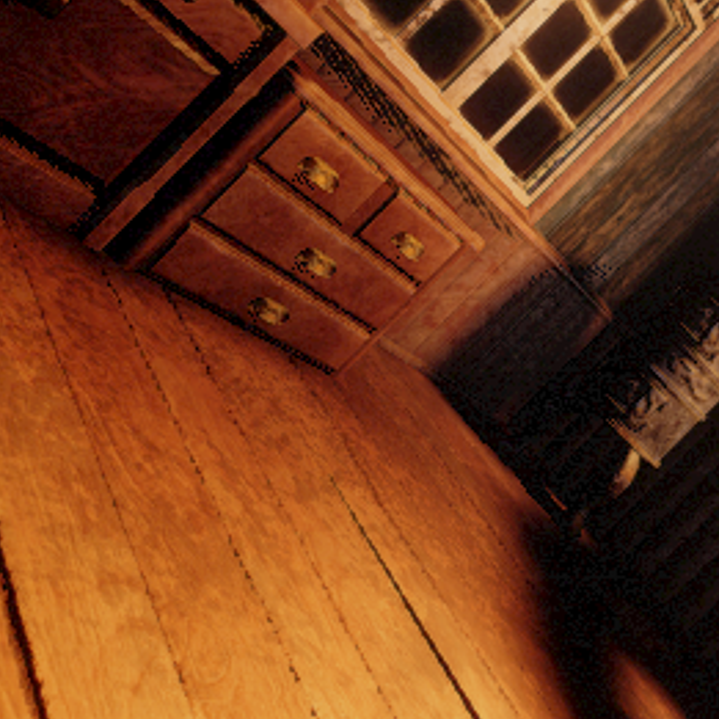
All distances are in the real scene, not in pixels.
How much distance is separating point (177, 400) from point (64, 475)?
529 millimetres

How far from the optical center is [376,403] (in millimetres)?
3243

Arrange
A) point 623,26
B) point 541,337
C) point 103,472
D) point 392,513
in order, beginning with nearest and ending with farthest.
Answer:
point 103,472
point 392,513
point 541,337
point 623,26

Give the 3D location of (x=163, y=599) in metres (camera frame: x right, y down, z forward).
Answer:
(-0.28, 0.36, 1.48)

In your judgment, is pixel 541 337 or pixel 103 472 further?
pixel 541 337

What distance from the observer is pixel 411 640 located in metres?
1.97

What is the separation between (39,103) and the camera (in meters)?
2.14

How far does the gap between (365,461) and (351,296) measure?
54cm

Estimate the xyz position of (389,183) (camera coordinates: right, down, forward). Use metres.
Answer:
(0.11, -0.53, 2.65)

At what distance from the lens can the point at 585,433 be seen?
457cm

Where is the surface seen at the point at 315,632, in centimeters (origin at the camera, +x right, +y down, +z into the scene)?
(-6, 50, 172)

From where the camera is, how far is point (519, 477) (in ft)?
13.4

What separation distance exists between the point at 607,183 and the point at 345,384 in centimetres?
177

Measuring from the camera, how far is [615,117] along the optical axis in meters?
3.71

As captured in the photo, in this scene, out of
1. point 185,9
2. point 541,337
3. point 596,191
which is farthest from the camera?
point 541,337

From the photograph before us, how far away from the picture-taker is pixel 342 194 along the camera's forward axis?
8.49 ft

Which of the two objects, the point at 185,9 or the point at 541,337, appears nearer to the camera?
the point at 185,9

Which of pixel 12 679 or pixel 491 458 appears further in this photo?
pixel 491 458

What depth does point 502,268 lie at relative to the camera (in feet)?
13.3

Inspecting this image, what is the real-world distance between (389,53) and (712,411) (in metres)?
2.42

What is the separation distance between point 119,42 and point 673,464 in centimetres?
321

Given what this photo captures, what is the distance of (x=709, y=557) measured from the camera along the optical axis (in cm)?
395

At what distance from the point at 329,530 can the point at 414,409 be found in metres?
1.54
